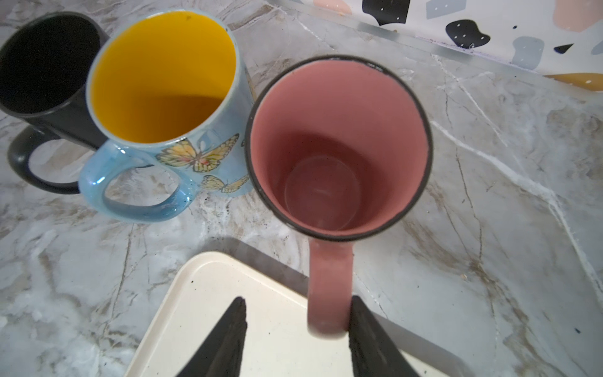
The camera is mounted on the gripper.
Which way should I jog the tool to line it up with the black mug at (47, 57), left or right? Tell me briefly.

left

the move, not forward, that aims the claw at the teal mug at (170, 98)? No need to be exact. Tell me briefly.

Correction is 93 millimetres left and 71 millimetres up.

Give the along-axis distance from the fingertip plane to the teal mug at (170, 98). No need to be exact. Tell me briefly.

Estimated 110 millimetres.

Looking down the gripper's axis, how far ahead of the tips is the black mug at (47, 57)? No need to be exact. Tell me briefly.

Around 135 millimetres forward.

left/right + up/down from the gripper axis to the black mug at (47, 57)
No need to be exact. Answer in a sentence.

It's 196 millimetres left and 98 millimetres up in the gripper's frame.

